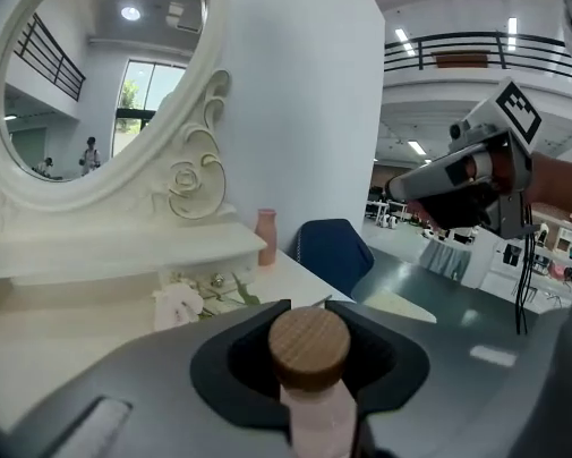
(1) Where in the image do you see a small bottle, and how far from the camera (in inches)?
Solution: 310,352, 2.4 in
